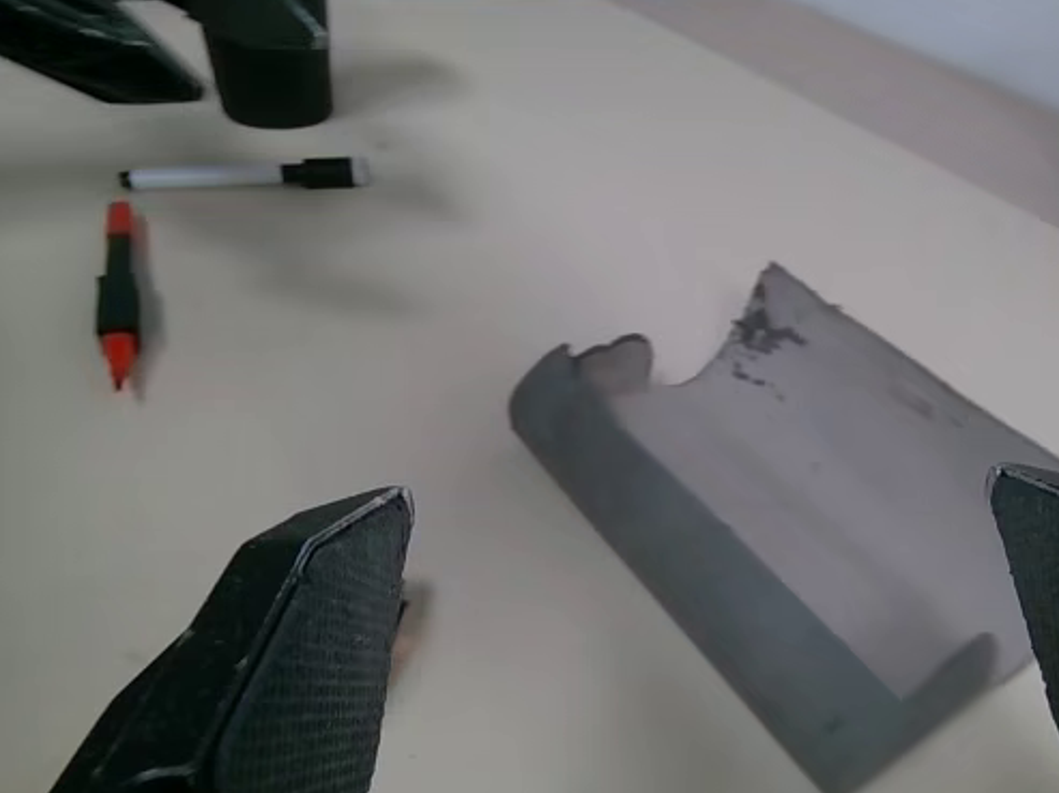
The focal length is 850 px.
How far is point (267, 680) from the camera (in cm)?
6.3
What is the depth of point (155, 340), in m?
0.31
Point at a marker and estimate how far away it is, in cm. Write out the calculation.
Pixel: (318, 172)
Edge pixels: (121, 172), (368, 172)
Apparent span = 368 − 121 = 247 px
Physical span ≈ 11.1 cm
Depth = focal length × physical span ÷ apparent span = 850 × 11.1 ÷ 247 = 38.2 cm
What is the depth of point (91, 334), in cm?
30.6
